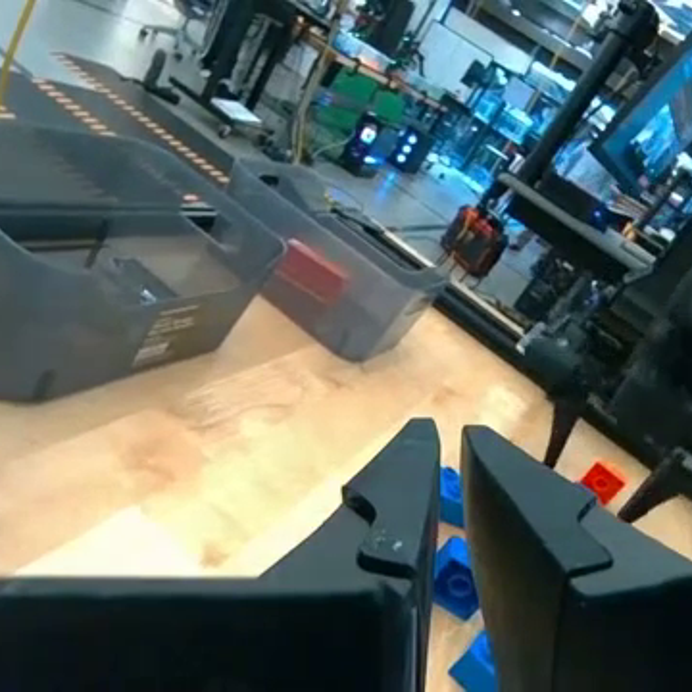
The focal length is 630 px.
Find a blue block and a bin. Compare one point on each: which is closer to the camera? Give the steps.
Blue block: pixel (456, 596), depth: about 34.0 cm
Bin: pixel (60, 247), depth: about 42.2 cm
Depths: 34.0 < 42.2
Answer: blue block
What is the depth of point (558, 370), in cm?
45.5
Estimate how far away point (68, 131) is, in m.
0.377
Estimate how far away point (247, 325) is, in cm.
48.6
